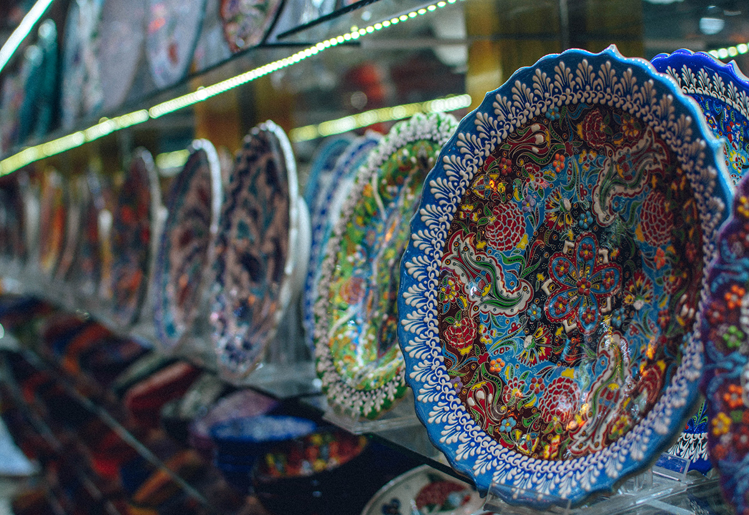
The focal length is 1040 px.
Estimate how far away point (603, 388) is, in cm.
63.2
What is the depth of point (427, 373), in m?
0.66
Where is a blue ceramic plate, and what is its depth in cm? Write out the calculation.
Position in the image: (563, 278)
Endpoints: (514, 499), (611, 46)
Size in pixels = √((611 - 514)² + (499 - 46)²) = 463 px
Actual size ≈ 29.0 cm
Distance from the camera = focal length · actual size / size in pixels = 1040 · 29.0 / 463 = 65.1 cm
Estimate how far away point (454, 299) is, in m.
0.68
